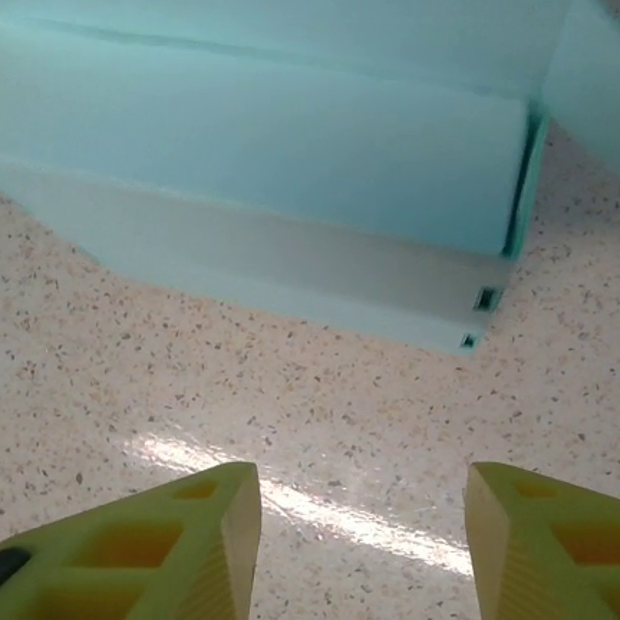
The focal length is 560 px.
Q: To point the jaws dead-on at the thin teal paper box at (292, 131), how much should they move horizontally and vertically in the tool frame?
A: 0.6 inches left / 1.8 inches up
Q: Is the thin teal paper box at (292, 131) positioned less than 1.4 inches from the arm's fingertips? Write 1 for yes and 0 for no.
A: 0
